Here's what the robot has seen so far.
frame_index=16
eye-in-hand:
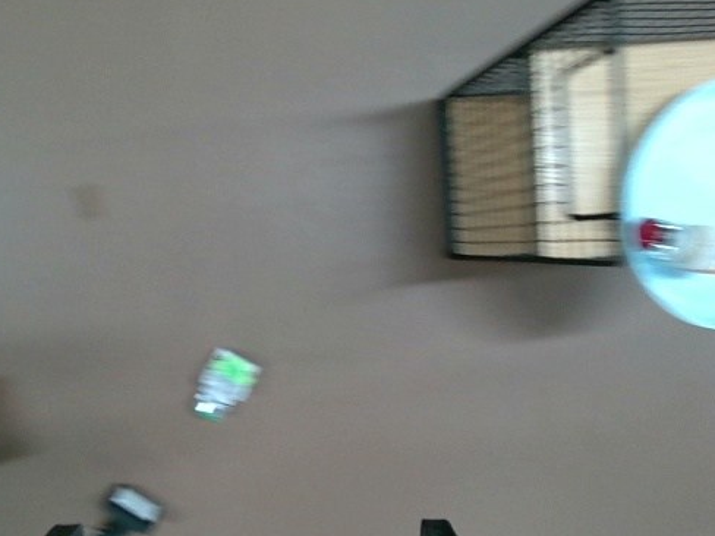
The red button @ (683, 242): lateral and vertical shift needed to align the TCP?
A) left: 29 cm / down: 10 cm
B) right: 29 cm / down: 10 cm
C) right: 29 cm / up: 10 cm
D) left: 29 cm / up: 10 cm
C
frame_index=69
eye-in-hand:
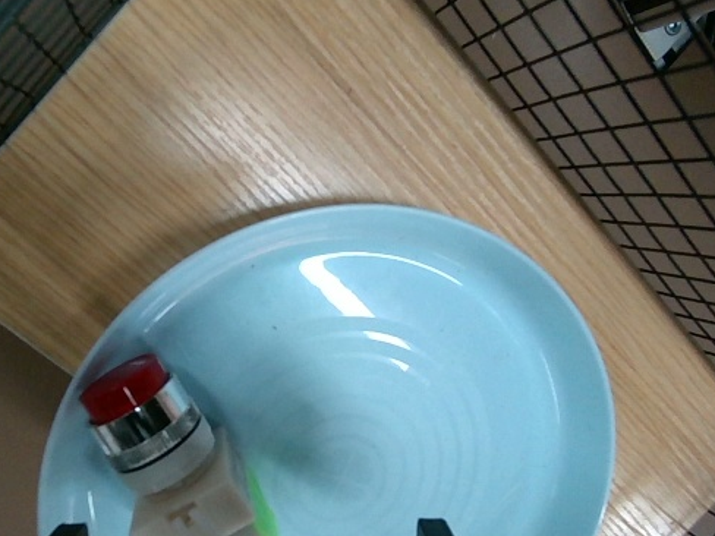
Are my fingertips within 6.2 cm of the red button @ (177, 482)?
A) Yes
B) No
A
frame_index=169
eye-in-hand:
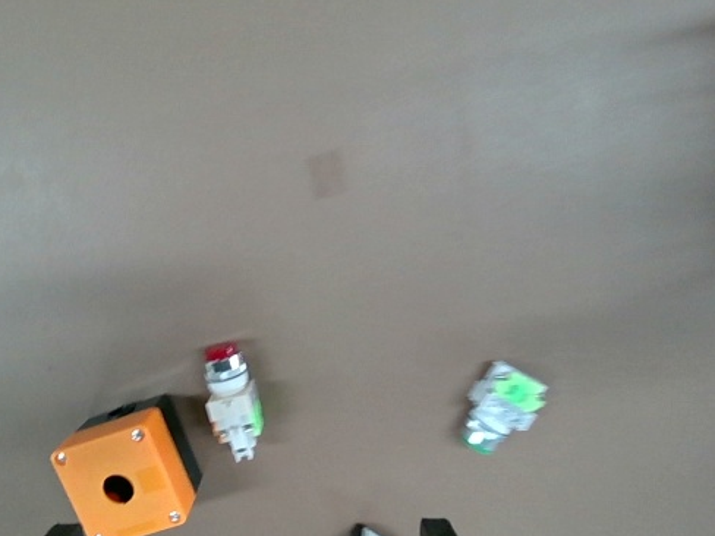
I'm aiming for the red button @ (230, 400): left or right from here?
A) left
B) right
A
